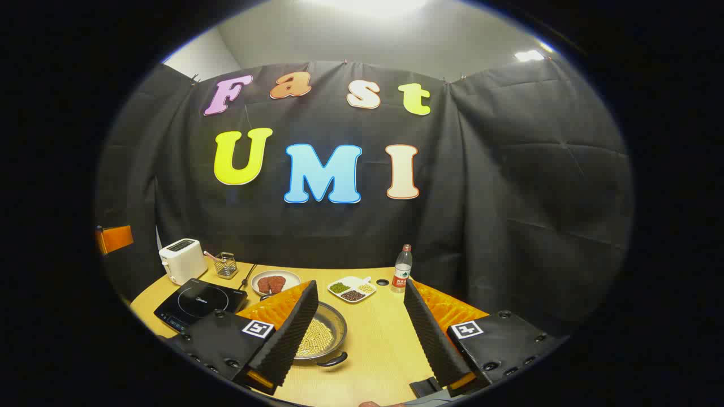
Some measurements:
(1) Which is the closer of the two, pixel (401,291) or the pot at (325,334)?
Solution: pot at (325,334)
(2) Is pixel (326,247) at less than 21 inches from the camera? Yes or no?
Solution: No.
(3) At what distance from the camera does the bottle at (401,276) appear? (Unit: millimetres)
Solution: 615
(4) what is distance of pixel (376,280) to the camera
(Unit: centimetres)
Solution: 73
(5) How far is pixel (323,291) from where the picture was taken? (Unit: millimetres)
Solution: 619
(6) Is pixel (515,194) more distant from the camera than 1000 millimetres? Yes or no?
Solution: No.
